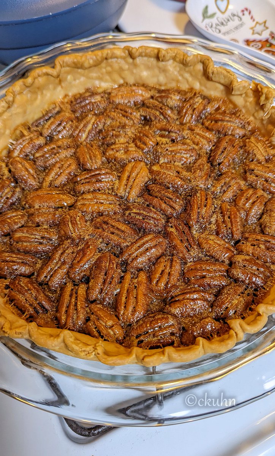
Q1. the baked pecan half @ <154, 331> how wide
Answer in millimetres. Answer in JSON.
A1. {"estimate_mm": 19}

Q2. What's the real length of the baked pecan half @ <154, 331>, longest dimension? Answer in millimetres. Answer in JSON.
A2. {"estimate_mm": 31}

